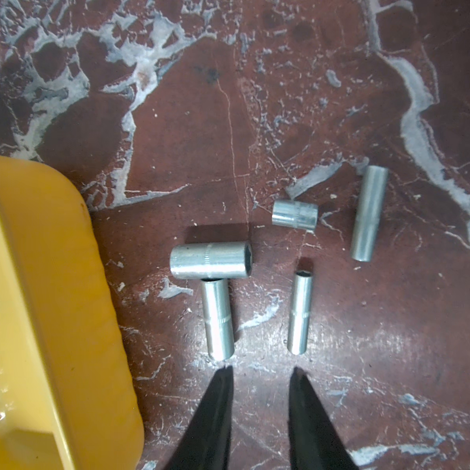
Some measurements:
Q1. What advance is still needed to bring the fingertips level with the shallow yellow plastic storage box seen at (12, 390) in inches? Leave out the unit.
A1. 3.0

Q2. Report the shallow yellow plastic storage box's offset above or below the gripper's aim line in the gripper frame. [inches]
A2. 4.8 down

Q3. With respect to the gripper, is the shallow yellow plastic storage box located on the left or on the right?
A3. left

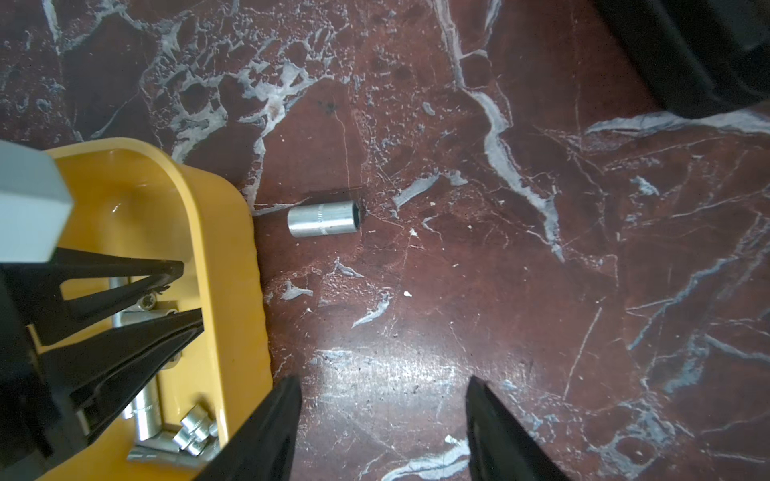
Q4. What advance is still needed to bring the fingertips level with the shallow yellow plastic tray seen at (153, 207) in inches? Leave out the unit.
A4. 5.6

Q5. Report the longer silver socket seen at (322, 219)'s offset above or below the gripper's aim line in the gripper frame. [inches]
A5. 0.7 up

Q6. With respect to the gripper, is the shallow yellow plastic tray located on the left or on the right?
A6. left

